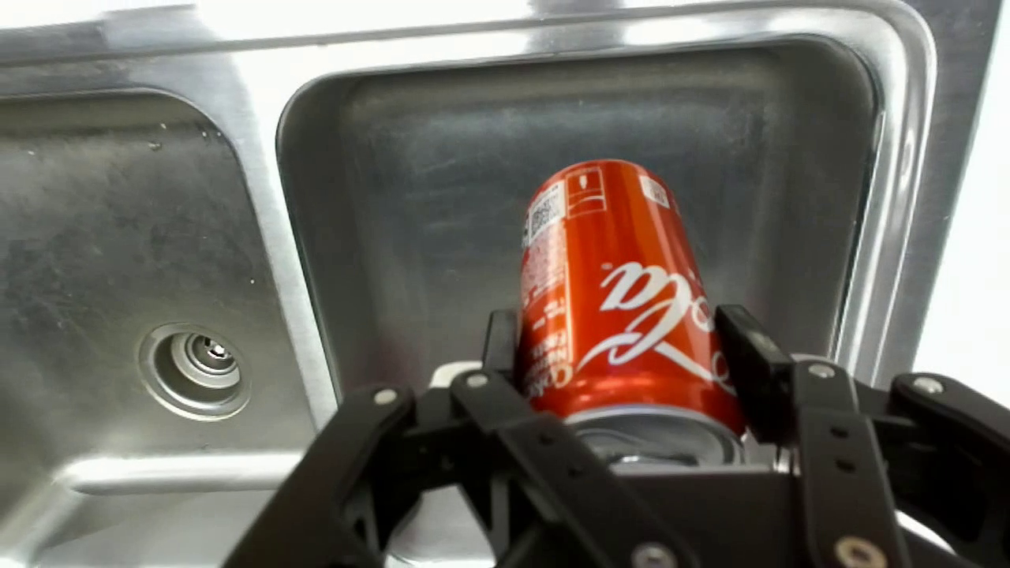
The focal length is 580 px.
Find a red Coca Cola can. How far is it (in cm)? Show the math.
Pixel: (624, 236)
Endpoints: (519, 354), (706, 296)
Apparent size = sqrt((706 - 519)**2 + (354 - 296)**2) = 196 px
Real size ~ 4.8 cm
Depth = focal length * real size / apparent size = 580 * 4.8 / 196 = 14.2 cm
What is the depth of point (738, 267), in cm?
49.2
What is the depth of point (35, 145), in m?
0.471
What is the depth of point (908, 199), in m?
0.335
